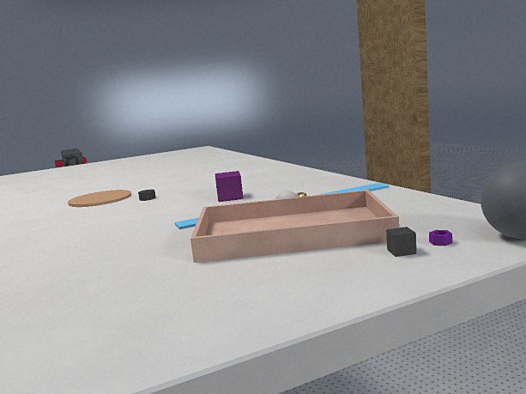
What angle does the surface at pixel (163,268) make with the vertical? 90°
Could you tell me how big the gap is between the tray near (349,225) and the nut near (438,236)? 0.024 m
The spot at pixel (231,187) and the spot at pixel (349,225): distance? 0.249 m
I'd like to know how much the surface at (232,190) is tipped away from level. 90°
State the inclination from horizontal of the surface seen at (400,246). 90°
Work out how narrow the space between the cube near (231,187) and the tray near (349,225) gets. 0.109 m
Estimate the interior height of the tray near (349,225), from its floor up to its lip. 0.017 m
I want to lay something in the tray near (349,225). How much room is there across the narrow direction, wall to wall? 0.105 m
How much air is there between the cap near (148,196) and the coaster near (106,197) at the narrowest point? 0.027 m
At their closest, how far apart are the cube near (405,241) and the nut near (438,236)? 0.020 m
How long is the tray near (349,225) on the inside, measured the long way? 0.169 m
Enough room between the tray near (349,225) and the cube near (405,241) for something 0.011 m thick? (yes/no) yes
